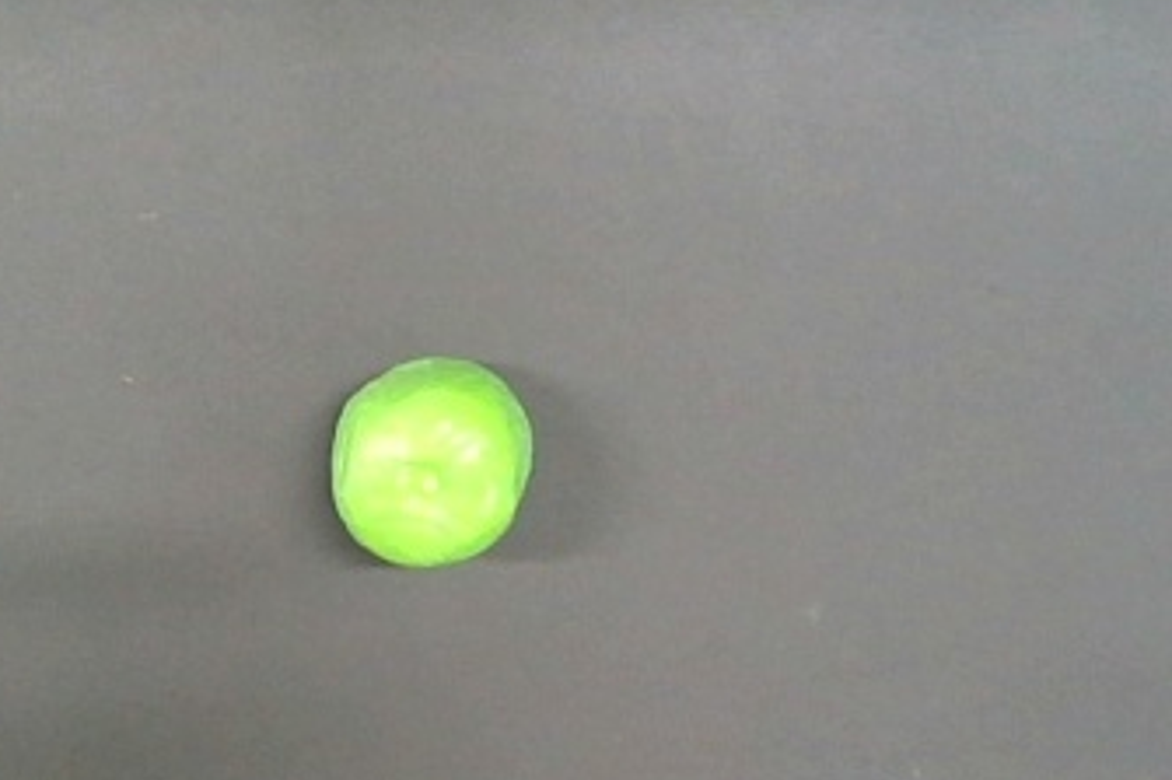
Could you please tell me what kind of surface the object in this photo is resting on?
It is resting on a plain grey surface.
I'm wondering whether the object at column 435, row 466 is less wide than 50 mm. Return a boolean.
False
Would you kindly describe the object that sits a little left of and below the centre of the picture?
It is a bright green, roundish object with a shiny top, possibly a piece of fruit or a vegetable.
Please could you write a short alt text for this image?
A single glossy, bright green round object on a plain grey background, seen from above.
Need depth of the object at column 435, row 466 from the camera. In mm, please. A rough figure will do.
472 mm.
